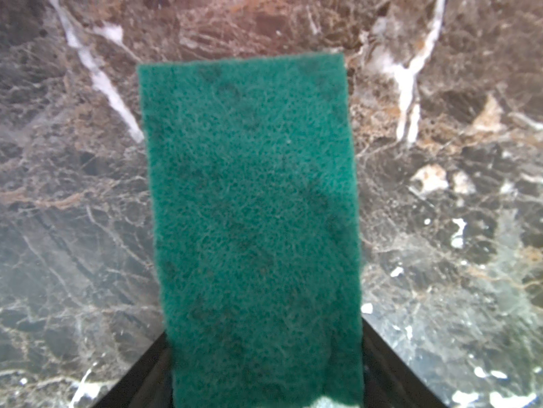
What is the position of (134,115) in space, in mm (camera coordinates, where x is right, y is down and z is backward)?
(-57, -34, -92)

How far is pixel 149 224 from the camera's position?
9.5cm

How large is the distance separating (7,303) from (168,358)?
0.258 feet

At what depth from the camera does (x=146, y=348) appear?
0.10m

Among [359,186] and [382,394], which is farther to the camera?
[359,186]

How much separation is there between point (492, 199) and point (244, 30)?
0.419ft

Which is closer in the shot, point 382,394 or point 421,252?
point 382,394

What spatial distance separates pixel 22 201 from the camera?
9.2 cm

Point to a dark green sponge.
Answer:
(250, 218)

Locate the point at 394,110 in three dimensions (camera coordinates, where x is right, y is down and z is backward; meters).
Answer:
(0.053, -0.038, -0.099)

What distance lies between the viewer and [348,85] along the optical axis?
9.7cm

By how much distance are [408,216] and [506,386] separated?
87 millimetres

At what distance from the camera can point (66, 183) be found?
9.3cm

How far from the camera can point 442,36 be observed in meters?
0.10

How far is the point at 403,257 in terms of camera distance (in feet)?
0.34

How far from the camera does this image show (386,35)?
0.316 feet

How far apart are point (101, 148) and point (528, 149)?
0.18 m
